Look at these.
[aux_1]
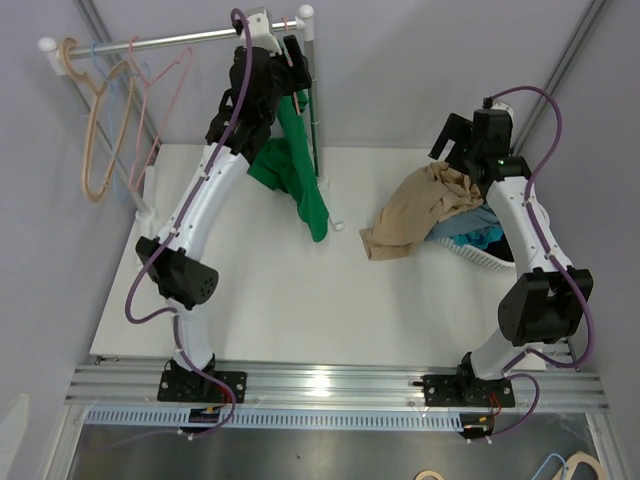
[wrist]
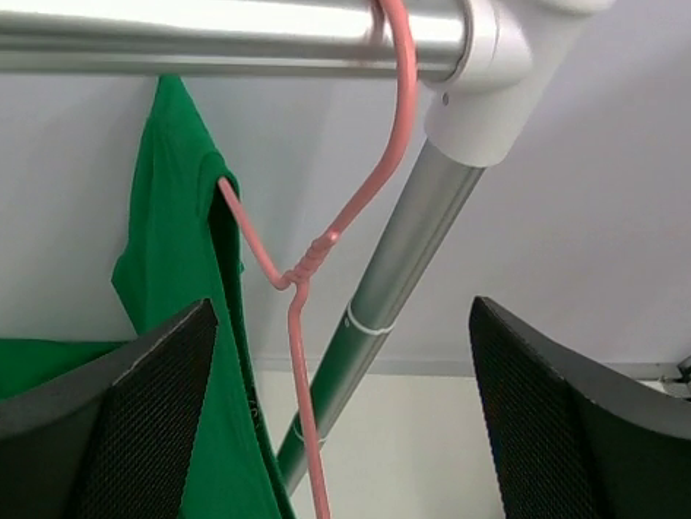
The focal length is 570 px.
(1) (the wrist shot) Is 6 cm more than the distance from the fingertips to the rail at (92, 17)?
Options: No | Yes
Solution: No
